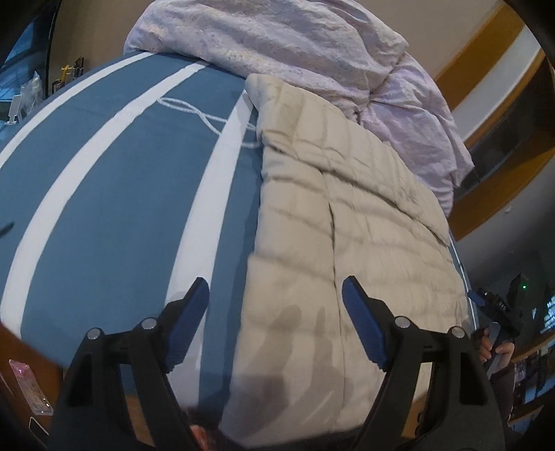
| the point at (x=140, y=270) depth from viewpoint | 11.2 centimeters. |
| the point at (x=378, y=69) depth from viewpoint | 40.4 centimeters. |
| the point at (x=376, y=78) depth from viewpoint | 42.9 centimeters. |
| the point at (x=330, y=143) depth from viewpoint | 27.4 centimeters. |
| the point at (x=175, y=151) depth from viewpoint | 18.1 centimeters. |
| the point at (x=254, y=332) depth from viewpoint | 11.9 centimeters. |
